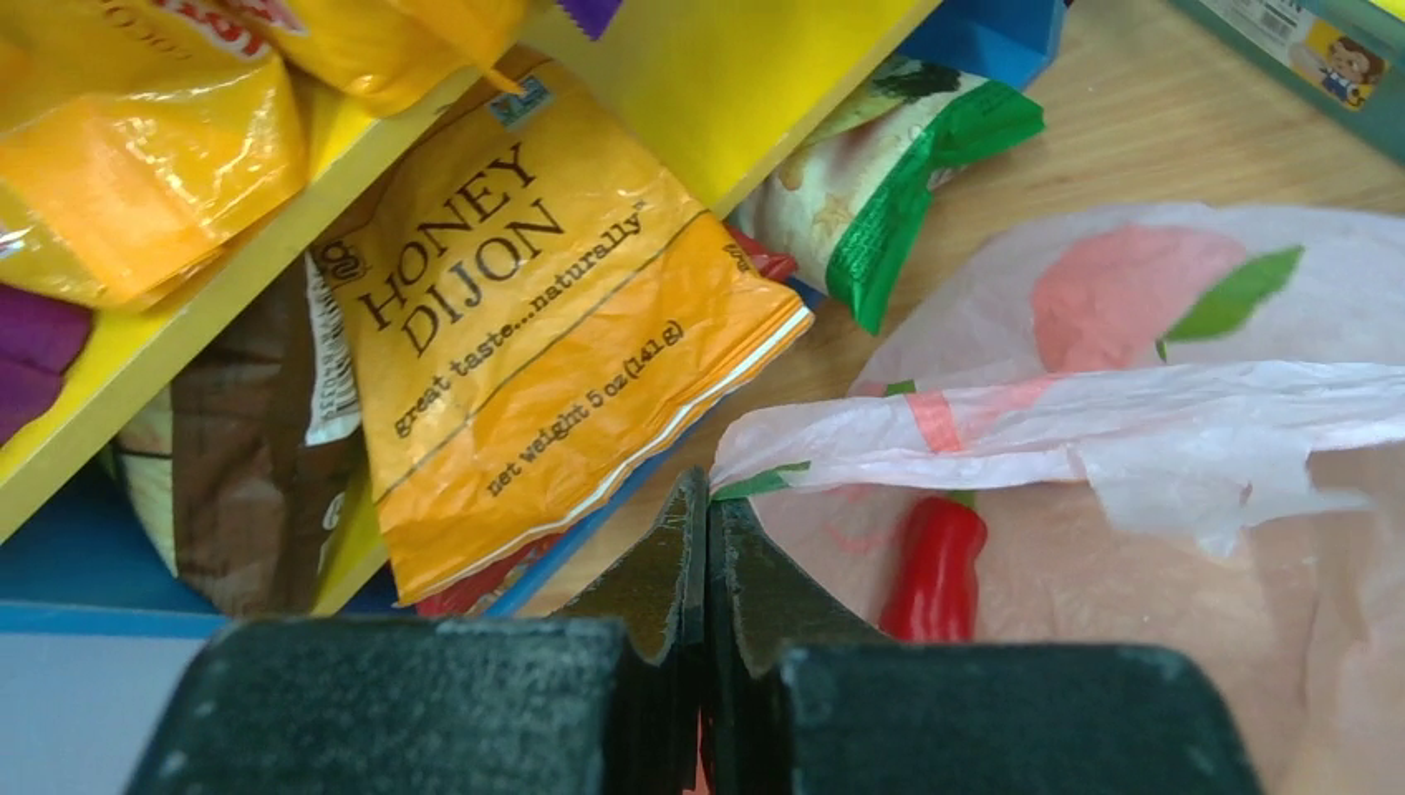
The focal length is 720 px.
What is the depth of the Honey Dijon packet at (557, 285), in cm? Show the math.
Physical span ≈ 15.3 cm
Endpoints: (372, 461), (671, 178)
Apparent span = √((671 - 372)² + (461 - 178)²) = 412 px
Distance = focal length · physical span / apparent span = 720 · 15.3 / 412 = 26.7 cm
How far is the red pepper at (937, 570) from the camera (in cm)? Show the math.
Physical span ≈ 3.4 cm
Endpoints: (901, 566), (974, 576)
Apparent span = √((974 - 901)² + (576 - 566)²) = 74 px
Distance = focal length · physical span / apparent span = 720 · 3.4 / 74 = 33.1 cm
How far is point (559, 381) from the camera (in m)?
0.258
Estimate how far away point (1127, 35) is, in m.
0.436
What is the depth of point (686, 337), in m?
0.253
